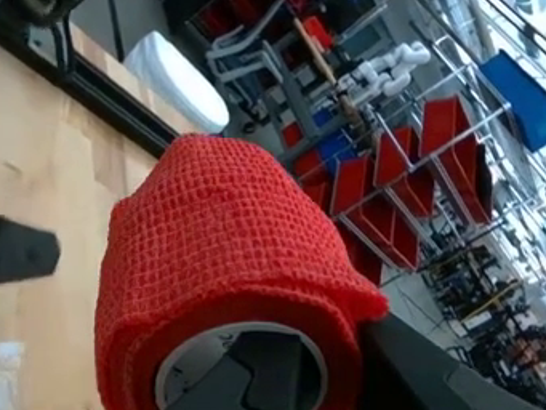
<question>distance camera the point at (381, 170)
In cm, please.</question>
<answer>311</answer>
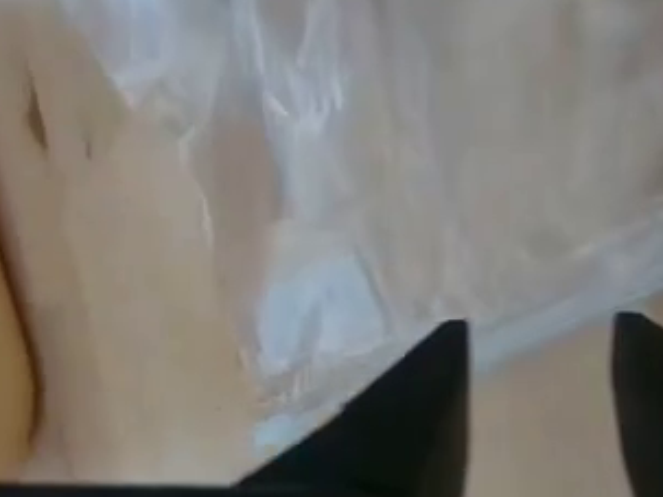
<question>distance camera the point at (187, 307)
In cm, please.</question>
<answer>26</answer>
